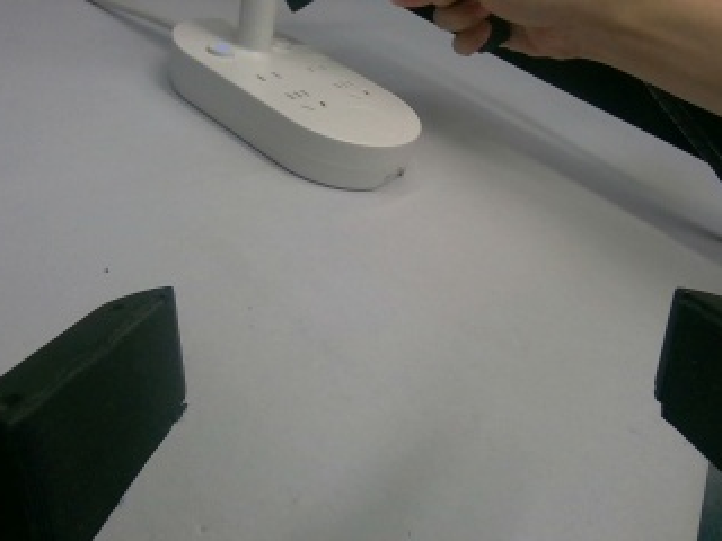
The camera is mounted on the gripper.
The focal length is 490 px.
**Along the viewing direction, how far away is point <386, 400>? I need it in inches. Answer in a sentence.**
The camera is separated from point <386, 400> by 7.2 inches.

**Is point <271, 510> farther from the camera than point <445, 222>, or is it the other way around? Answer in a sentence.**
Of point <271, 510> and point <445, 222>, the camera is farther from point <445, 222>.

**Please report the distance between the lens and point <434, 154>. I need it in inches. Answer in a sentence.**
The estimated depth of point <434, 154> from the camera is 13.7 inches.

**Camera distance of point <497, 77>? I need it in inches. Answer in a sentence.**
The picture puts point <497, 77> at a depth of 21.0 inches.

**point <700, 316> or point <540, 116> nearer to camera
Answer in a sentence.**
From the camera's viewpoint, the closer of point <700, 316> and point <540, 116> is point <700, 316>.

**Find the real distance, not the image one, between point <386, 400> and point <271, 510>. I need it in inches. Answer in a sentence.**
The estimated distance from point <271, 510> to point <386, 400> is 2.3 inches.

